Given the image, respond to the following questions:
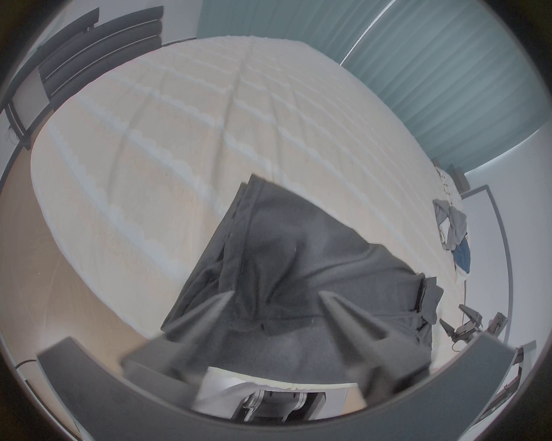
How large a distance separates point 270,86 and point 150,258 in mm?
339

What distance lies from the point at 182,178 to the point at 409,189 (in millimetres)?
540

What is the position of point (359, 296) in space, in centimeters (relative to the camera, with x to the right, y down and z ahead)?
(10.5, 9.4, 15.7)

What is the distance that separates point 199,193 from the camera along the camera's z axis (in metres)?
0.133

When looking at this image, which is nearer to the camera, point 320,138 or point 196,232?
point 196,232

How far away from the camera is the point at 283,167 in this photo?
7.10 inches

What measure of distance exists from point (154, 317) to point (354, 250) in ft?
0.724

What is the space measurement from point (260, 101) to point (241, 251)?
0.787ft

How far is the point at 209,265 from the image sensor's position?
0.374ft

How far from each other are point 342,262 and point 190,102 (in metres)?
0.293

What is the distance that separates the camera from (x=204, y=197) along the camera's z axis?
134mm

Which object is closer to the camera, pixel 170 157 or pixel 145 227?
pixel 145 227

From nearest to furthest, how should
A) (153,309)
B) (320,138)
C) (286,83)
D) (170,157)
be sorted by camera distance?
(153,309), (170,157), (320,138), (286,83)

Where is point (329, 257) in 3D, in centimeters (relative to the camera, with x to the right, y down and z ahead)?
(5.9, 3.9, 15.3)

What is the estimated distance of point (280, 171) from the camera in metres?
0.176

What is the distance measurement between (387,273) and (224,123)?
31.3cm

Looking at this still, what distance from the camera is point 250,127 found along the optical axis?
181 mm

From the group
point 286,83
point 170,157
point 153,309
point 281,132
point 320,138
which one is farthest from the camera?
point 286,83

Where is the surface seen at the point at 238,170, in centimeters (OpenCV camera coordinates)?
(-4.0, -5.6, 15.6)

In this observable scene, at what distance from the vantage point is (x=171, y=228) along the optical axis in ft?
0.379

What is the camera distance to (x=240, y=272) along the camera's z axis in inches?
4.54

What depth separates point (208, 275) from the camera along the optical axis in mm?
109

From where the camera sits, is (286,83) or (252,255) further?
(286,83)
